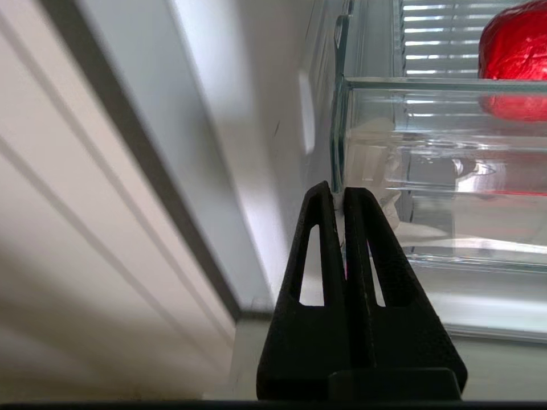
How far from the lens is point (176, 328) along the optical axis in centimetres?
42.2

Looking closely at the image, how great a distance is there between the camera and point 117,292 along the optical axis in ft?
1.20

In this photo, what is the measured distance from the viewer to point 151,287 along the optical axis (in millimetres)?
338

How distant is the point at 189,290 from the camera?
32.9cm

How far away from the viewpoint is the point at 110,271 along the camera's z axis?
326 mm

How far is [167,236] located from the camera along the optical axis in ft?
0.85

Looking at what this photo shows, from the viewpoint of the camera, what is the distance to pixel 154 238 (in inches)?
10.36

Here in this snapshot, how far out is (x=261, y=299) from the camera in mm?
265
